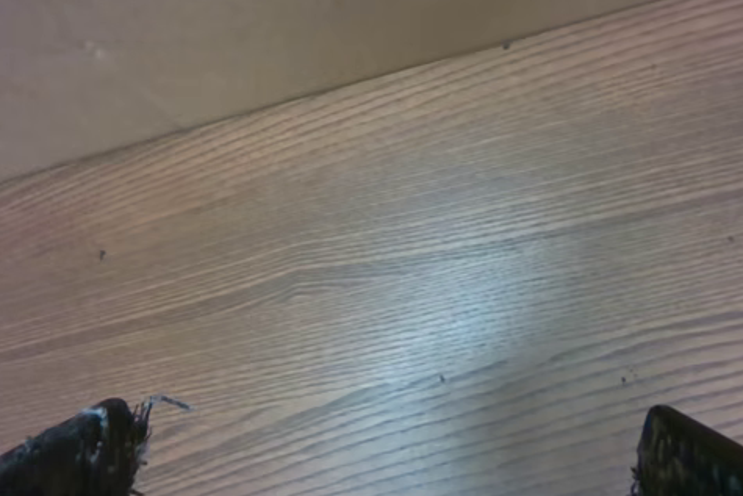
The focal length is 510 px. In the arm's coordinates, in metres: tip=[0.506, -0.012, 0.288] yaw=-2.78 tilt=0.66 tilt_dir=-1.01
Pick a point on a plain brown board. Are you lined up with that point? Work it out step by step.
Plain brown board: at (68, 60)
Spot straight below the gripper: (455, 373)
Offset right in the picture ≈ -0.266 m
Offset up in the picture ≈ 0.215 m
Picture right, in the arm's axes = (cos(yaw), sin(yaw)) = (cos(-2.78), sin(-2.78)) = (-0.935, -0.354)
Picture up, in the arm's axes = (-sin(yaw), cos(yaw)) = (0.354, -0.935)
Move = offset right · picture right + offset up · picture up = -0.266 · (-0.935, -0.354) + 0.215 · (0.354, -0.935) = (0.325, -0.107) m
Goal = tip + move = (0.506, -0.012) + (0.325, -0.107) = (0.831, -0.119) m
Distance to move = √(0.325² + (-0.107)²) = 0.342 m
Lined up (within 0.02 m)? 0.342 ≥ 0.02, so no
